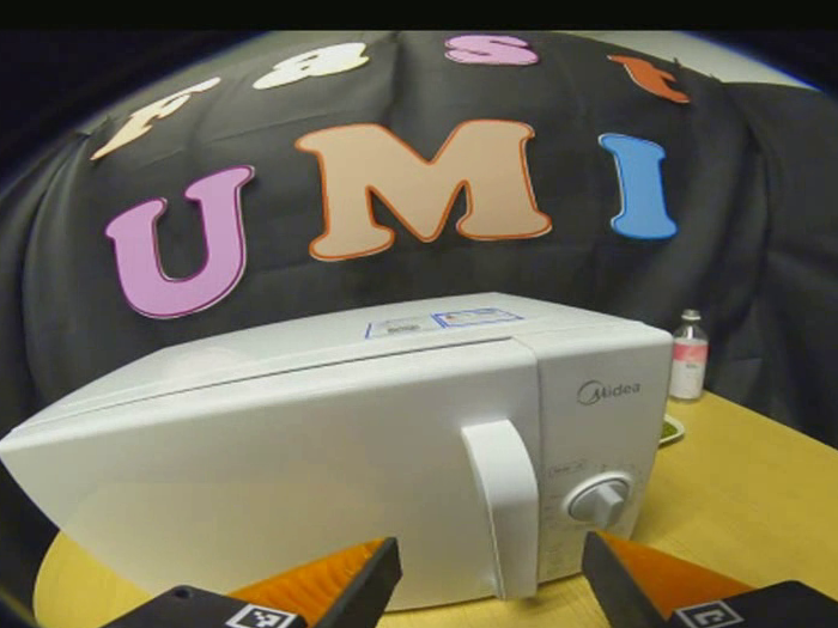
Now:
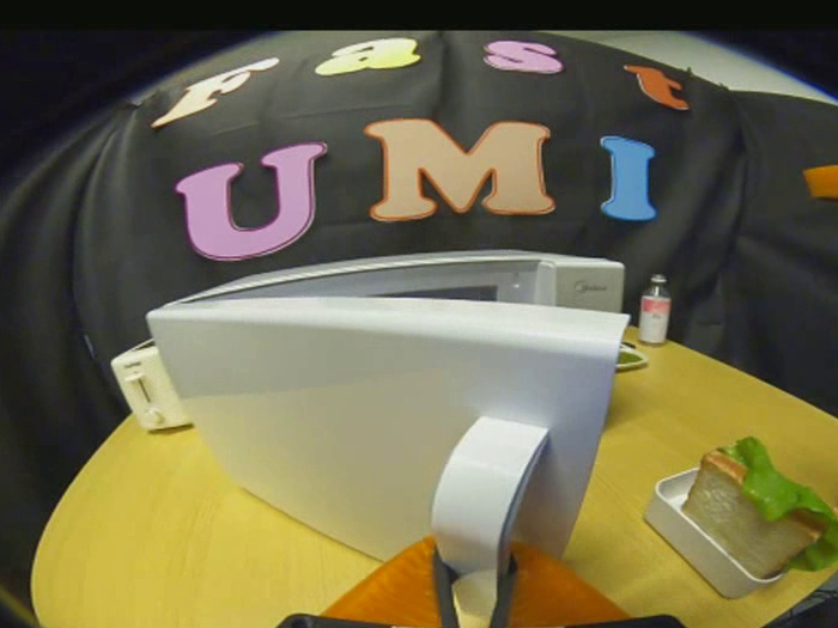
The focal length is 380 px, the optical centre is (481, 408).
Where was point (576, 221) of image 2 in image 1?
[581, 245]
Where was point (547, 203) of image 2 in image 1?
[541, 223]
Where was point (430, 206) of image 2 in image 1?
[386, 236]
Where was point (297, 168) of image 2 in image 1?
[223, 199]
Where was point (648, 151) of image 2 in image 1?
[657, 151]
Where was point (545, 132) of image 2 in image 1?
[527, 131]
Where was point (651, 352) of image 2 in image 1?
[685, 413]
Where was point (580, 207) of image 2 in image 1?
[584, 225]
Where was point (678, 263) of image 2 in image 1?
[707, 291]
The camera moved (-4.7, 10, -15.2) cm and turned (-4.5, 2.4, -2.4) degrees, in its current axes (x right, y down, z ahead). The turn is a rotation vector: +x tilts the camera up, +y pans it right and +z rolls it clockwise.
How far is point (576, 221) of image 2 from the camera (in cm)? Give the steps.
Same point in image 1: (581, 245)
Lens distortion: too large to triangulate
Depth ~ 69.6 cm
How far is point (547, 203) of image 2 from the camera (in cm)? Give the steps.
Same point in image 1: (541, 223)
Lens distortion: too large to triangulate
Depth ~ 65.6 cm
